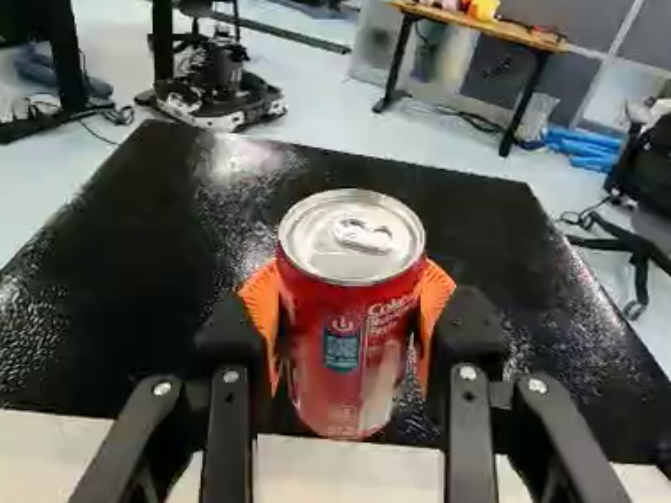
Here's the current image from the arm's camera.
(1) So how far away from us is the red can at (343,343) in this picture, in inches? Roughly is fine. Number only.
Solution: 7
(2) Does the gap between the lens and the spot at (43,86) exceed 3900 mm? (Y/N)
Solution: N
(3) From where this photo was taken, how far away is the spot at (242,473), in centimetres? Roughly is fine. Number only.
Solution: 11
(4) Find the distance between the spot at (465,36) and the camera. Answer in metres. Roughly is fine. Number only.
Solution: 2.79
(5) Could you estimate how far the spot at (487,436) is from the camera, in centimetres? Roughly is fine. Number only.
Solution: 11
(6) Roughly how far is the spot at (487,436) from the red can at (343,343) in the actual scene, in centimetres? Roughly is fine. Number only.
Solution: 7
